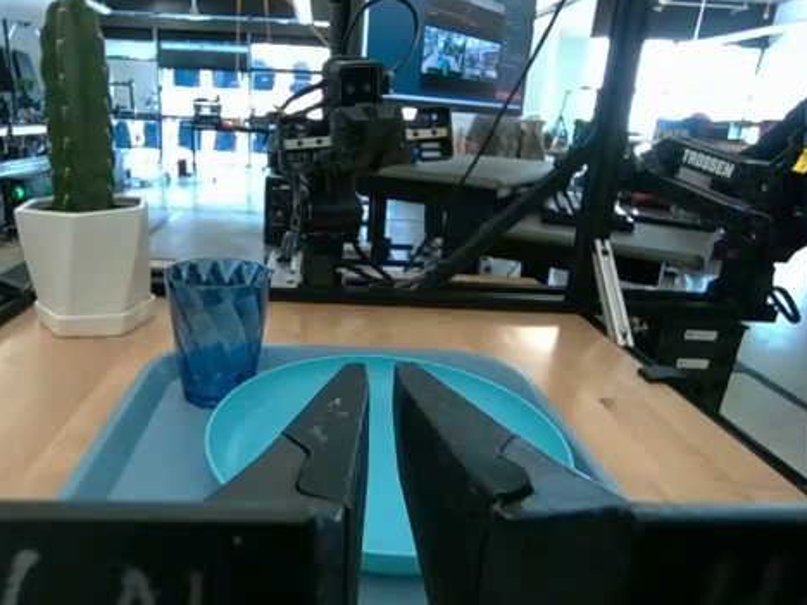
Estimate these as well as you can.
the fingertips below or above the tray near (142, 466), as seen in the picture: above
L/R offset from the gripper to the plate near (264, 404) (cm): left: 6
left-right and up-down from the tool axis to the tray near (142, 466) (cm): left: 14, then down: 19
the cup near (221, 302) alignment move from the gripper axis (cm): left: 10, then down: 9
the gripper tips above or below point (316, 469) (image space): above
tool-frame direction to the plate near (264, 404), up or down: down
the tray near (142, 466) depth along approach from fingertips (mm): 229
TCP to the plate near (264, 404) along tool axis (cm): 28
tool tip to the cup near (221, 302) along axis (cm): 30
